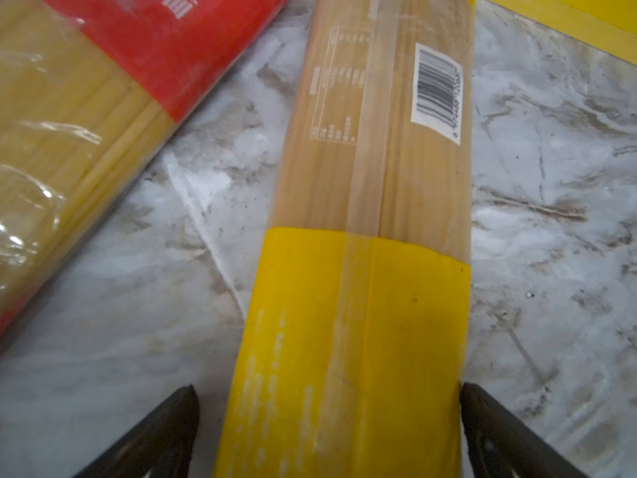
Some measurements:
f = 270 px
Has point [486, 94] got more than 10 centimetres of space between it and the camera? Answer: yes
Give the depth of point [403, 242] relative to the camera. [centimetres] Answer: 8.9
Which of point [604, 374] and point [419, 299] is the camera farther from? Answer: point [604, 374]
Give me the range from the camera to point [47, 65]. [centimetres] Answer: 9.8
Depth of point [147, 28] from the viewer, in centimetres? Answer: 10.9
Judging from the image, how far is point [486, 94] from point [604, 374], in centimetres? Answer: 14.3
